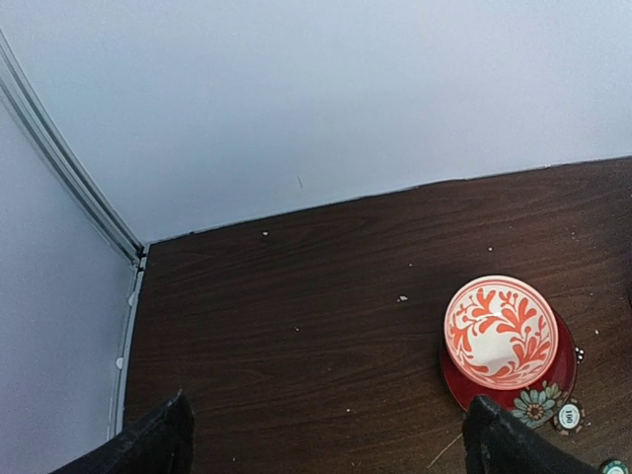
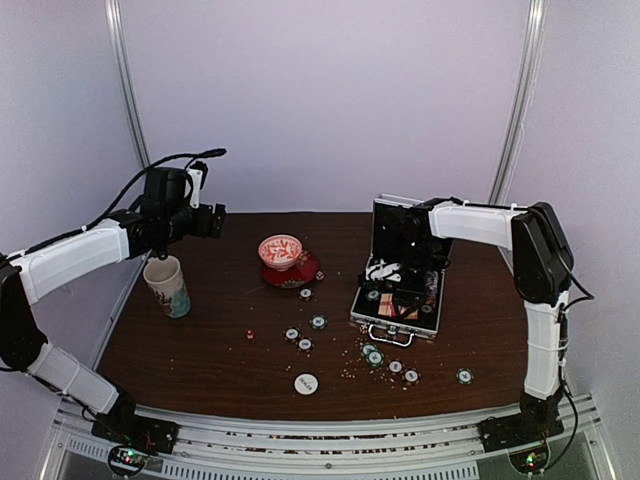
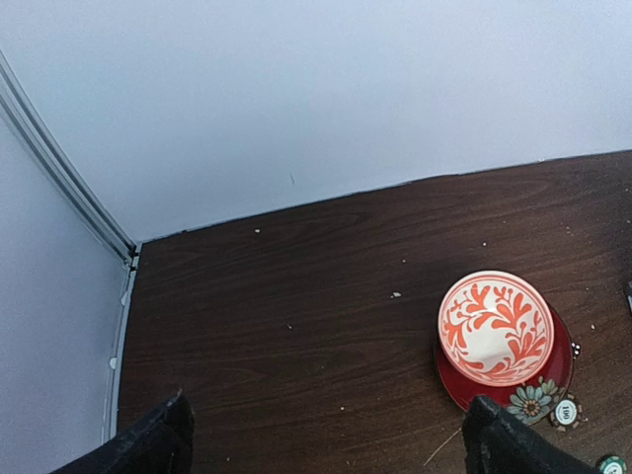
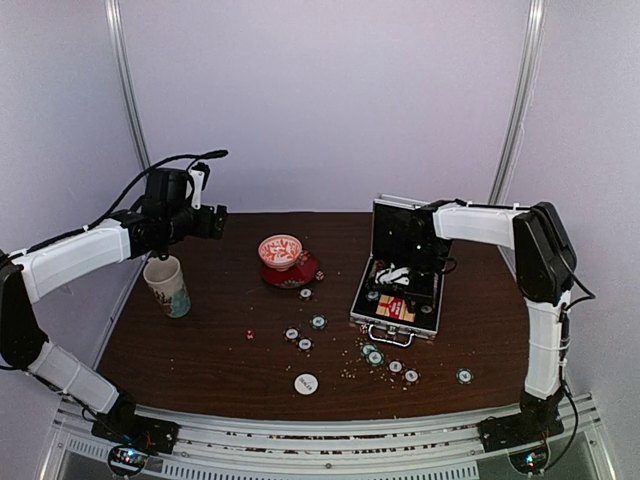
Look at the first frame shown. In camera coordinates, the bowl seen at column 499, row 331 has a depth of 30.7cm.
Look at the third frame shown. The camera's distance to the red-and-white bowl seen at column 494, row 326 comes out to 30.7cm.
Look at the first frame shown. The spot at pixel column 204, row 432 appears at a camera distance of 30.8cm.
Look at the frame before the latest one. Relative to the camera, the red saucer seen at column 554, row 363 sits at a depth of 27.8cm.
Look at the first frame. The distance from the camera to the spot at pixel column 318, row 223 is 46.9cm.
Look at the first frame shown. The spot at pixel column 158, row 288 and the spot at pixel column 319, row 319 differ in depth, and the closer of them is the spot at pixel column 319, row 319.
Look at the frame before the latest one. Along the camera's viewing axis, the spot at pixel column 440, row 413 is 28.5cm out.
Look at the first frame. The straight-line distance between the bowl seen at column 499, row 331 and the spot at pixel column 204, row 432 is 33.3cm.
